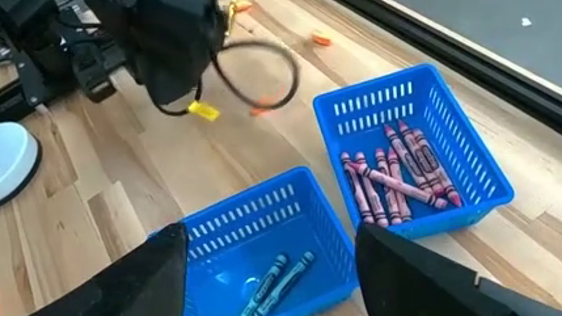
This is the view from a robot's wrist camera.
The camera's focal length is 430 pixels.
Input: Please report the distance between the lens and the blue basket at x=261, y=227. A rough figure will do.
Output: Estimated at 39 cm.
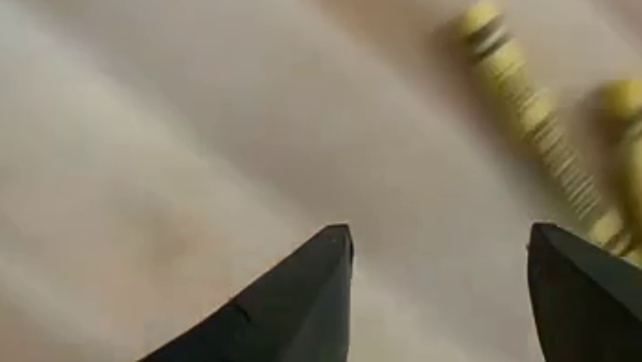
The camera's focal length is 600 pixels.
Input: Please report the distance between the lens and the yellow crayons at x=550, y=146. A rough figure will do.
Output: Estimated at 15 cm.
